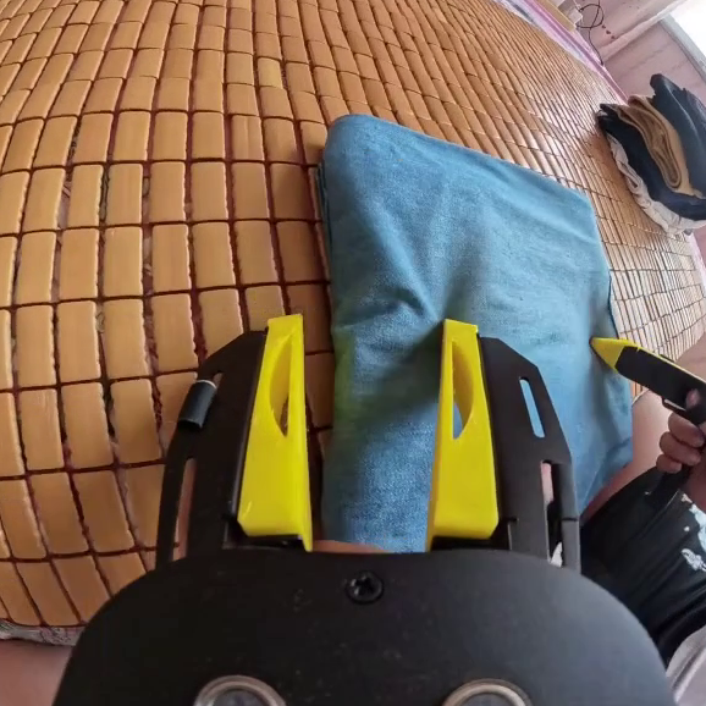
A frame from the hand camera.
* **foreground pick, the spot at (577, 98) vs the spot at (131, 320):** The spot at (131, 320).
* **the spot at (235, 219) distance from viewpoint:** 16.8 cm.
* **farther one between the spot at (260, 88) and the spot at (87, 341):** The spot at (260, 88).
